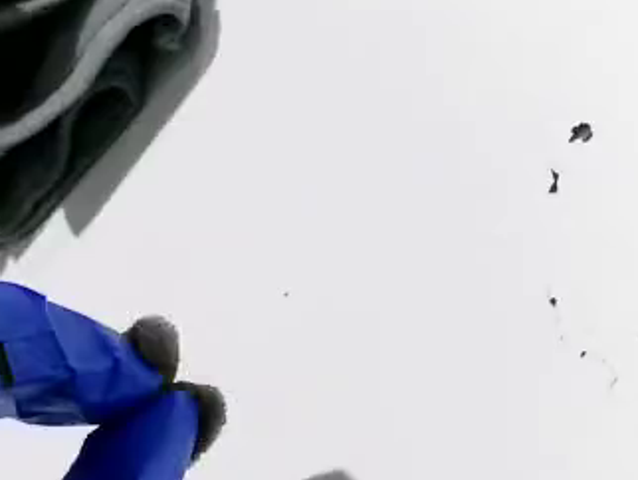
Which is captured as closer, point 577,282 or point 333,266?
point 577,282

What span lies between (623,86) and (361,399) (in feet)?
0.23

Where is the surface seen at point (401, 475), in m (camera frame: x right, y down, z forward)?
(0.014, 0.041, 0.155)

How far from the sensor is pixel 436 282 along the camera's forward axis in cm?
16.8

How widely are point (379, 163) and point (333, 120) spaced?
0.02m

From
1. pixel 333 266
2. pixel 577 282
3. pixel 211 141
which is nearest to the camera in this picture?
pixel 577 282

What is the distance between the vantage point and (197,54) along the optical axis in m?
0.27

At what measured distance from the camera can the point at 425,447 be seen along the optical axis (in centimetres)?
15.4

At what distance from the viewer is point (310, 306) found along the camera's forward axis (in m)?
0.19

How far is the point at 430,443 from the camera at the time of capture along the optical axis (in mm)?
154

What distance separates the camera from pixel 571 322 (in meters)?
0.14

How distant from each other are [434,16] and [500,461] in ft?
0.33

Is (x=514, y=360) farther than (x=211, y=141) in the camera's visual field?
No

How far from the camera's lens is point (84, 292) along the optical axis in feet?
0.86

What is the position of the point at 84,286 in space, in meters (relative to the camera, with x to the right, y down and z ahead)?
(-0.070, 0.014, 0.263)

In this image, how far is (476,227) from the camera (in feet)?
0.55

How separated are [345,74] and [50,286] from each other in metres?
0.12
